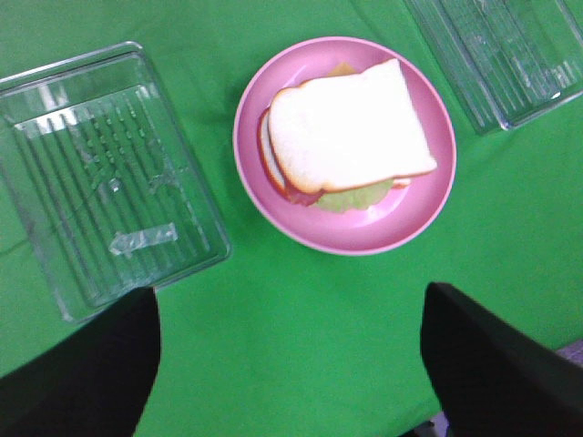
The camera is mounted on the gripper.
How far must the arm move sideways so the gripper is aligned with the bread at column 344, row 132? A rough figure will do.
Right by 5 cm.

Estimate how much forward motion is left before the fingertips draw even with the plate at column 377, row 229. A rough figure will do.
28 cm.

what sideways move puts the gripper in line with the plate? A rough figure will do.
Right by 9 cm.

